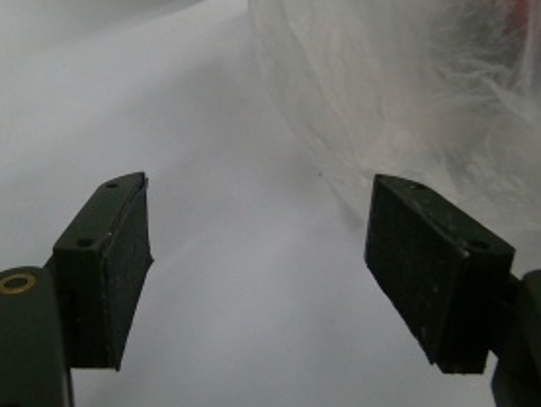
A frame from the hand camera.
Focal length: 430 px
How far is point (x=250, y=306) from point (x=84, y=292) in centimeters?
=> Approximately 11 centimeters.
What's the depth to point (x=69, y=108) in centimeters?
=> Approximately 17 centimeters.
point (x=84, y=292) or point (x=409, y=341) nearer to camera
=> Point (x=84, y=292).
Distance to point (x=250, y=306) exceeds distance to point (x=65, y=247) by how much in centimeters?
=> Approximately 10 centimeters.
